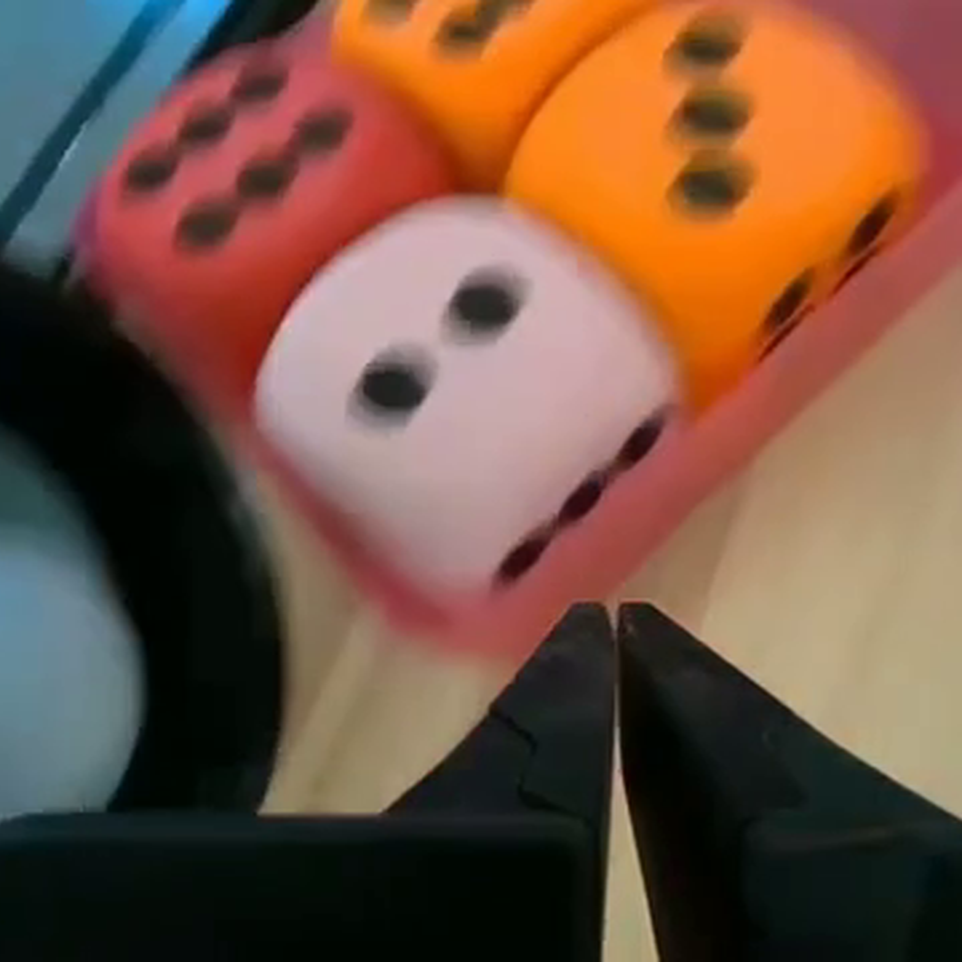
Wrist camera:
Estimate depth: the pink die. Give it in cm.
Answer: The camera is 18.5 centimeters from the pink die.
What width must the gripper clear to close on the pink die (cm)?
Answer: 7.8 centimeters, roughly.
